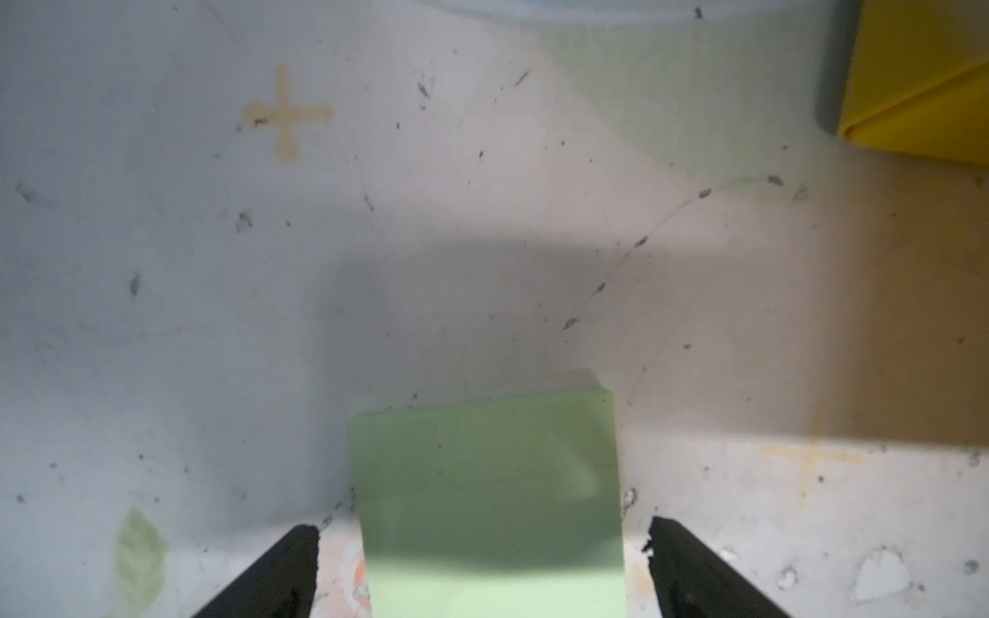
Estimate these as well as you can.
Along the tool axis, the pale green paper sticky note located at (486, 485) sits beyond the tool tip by 1.3 cm.
